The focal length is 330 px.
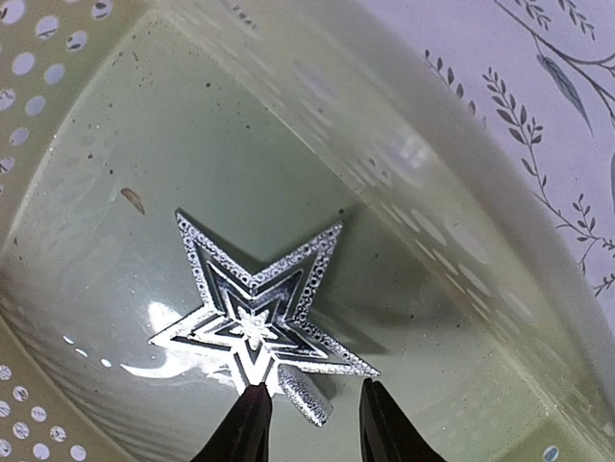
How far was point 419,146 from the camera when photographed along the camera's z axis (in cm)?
10.8

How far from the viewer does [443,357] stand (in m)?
0.12

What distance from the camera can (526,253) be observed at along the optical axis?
112 millimetres

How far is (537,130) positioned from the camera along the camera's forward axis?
10.4 centimetres

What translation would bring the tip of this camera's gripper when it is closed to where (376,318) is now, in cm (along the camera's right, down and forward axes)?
(2.4, -1.9, 2.6)

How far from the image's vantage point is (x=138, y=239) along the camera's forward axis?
119mm

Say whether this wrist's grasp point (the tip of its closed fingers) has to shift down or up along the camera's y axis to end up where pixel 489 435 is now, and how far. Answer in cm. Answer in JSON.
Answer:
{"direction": "down", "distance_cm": 5.4}

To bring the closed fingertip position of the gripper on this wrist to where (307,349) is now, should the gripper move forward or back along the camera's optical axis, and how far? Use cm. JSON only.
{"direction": "forward", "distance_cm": 2.7}

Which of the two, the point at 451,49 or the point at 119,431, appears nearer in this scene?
the point at 451,49

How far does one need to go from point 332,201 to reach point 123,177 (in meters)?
0.08

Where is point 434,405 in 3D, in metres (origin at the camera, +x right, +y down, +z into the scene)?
(0.056, 0.079, 0.125)

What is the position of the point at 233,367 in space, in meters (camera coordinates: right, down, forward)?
(-0.031, 0.056, 0.124)

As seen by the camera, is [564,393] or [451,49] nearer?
[451,49]

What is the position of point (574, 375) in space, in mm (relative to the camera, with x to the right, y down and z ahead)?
(140, 77, 121)

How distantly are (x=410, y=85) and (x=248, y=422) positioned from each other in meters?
0.12

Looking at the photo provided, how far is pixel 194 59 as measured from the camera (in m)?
0.11

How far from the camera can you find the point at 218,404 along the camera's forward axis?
13.0cm

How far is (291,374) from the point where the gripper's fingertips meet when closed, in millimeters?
30

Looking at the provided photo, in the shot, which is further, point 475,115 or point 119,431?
point 119,431

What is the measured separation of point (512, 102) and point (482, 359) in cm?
10.6

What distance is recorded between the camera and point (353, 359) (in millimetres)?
121

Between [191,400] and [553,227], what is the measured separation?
176 millimetres

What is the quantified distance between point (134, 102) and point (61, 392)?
166mm

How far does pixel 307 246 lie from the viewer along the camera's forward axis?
0.377ft
